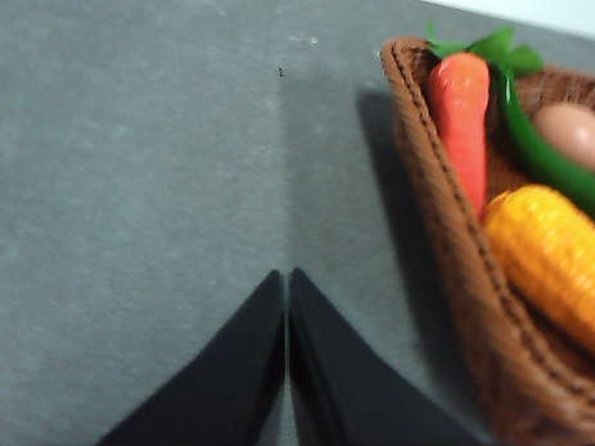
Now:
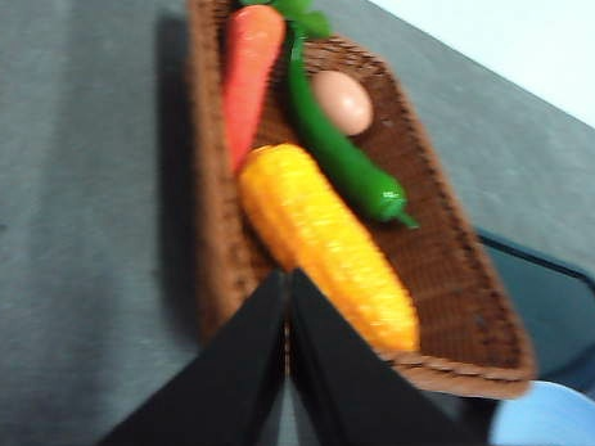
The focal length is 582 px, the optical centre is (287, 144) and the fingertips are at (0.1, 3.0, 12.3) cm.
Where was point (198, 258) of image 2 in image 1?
[461, 328]
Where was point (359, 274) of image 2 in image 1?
out of view
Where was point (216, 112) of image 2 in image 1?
[445, 164]
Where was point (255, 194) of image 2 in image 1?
[507, 245]
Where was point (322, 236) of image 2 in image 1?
out of view
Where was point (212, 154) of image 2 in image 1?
[453, 206]
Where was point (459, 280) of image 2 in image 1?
out of view
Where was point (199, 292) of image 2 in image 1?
[472, 364]
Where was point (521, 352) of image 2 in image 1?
out of view
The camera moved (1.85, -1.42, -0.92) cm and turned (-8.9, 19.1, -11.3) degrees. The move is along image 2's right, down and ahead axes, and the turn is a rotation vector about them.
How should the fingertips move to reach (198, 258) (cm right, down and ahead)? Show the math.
In image 1: (461, 328)
Lens distortion: small
Without the rotation = (461, 328) rotated by (8.9, -19.1, 11.3) degrees = (232, 238)
Parallax in x = 232 - 198 = 34 px
Pixels from centre = 232 - 287 = -55 px
Depth = (focal length * move right - pixels from centre * move ahead) / parallax = (582 * 1.85 - (-55) * (-0.92)) / 34 = (1076.7 - 50.6) / 34 = 1026.1 / 34 = 30.2 cm
Right of the camera = (x - centre x) * depth / focal length = (198 - 287) * 30.2 / 582 = -4.6 cm
Down from the camera = (y - centre y) * depth / focal length = (258 - 144) * 30.2 / 582 = 5.9 cm
Offset = (right, down, depth) - fingertips = (-4.6, 5.9, 30.2) - (0.1, 3.0, 12.3) = (-4.7, 2.9, 17.9) cm
Would closing now pinch that exact spot? no
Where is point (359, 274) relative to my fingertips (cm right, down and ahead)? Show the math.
In image 1: out of view, so can't triangulate
Depth: about 30.2 cm
Right of the camera = (x - centre x) * depth / focal length = (359 - 287) * 30.2 / 582 = 3.7 cm
Down from the camera = (y - centre y) * depth / focal length = (274 - 144) * 30.2 / 582 = 6.7 cm
Offset = (right, down, depth) - fingertips = (3.7, 6.7, 30.2) - (0.1, 3.0, 12.3) = (3.6, 3.7, 17.9) cm
Would closing now pinch that exact spot? no
